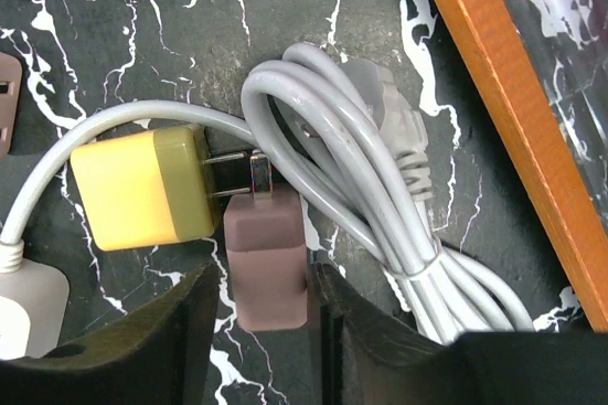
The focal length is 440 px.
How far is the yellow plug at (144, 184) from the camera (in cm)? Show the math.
Real size ≈ 4.0 cm
Opposite edges: (135, 134), (156, 244)
Size in the image = sqrt((156 - 135)^2 + (244 - 134)^2) = 112 px
Distance from the camera = focal length * real size / size in the image = 440 * 4.0 / 112 = 15.7 cm
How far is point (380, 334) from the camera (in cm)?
8.3
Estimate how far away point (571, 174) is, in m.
0.16
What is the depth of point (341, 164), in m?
0.13
